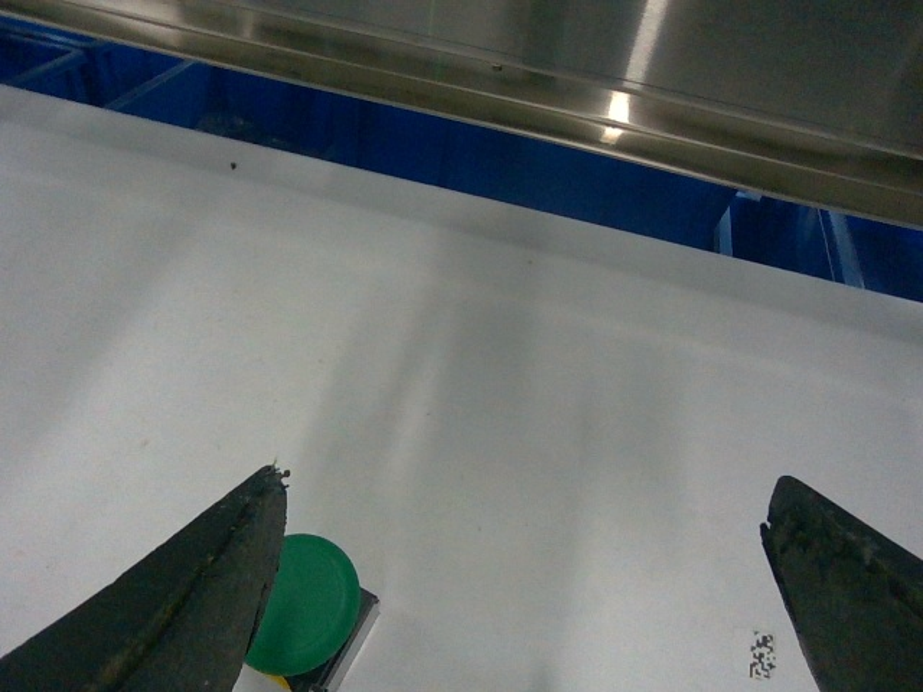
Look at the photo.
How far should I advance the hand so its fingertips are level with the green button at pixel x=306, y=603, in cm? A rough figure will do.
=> 3 centimeters
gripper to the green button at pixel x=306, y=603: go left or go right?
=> left
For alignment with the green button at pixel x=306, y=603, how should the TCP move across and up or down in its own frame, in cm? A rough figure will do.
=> 6 centimeters to the left, then 7 centimeters down
